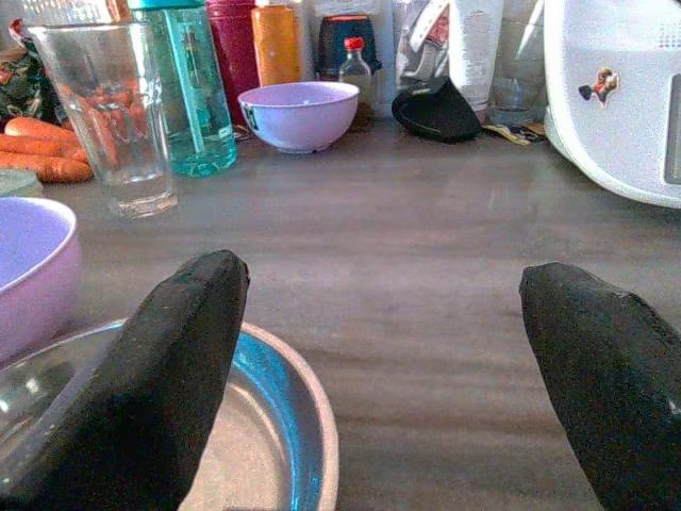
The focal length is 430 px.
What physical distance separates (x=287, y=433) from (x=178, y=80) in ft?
1.121

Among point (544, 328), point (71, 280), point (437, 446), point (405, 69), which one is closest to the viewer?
point (544, 328)

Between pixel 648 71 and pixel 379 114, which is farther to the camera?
pixel 379 114

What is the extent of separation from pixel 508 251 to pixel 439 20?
34.3 centimetres

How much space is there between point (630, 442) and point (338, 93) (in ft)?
1.620

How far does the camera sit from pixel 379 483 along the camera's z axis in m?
0.147

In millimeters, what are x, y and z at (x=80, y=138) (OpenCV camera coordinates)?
(-206, -88, 340)

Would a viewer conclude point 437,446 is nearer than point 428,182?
Yes

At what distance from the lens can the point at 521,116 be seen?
1.669 ft

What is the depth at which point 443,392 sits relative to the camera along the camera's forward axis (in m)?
0.180

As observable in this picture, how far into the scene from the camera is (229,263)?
91mm

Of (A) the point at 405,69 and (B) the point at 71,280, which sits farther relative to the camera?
(A) the point at 405,69

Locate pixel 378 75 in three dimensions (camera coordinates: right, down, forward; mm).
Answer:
(50, -224, 549)

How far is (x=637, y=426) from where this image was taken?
6.1cm

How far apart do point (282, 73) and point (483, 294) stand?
0.421 m

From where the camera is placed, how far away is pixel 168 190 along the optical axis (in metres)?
0.373

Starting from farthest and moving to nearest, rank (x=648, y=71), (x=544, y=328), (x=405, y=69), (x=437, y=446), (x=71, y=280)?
1. (x=405, y=69)
2. (x=648, y=71)
3. (x=71, y=280)
4. (x=437, y=446)
5. (x=544, y=328)

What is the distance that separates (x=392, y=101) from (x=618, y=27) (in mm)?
287

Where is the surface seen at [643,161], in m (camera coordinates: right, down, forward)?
(0.206, -0.060, 0.289)

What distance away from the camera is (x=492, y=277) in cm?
25.1

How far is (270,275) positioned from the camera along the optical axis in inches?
10.56

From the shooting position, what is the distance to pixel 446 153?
0.451 metres

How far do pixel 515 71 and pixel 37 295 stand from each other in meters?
0.519
